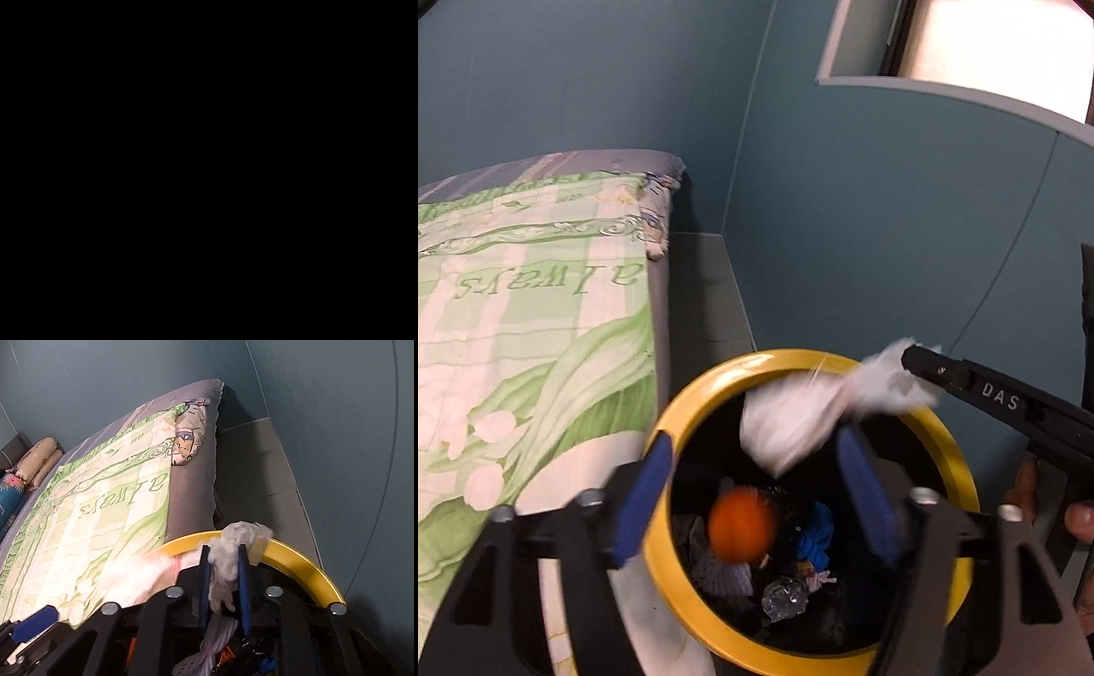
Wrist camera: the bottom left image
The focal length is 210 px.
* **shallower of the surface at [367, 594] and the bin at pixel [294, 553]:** The bin at pixel [294, 553].
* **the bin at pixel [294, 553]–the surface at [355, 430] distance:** 0.18 m.
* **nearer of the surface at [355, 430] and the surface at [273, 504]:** The surface at [355, 430].
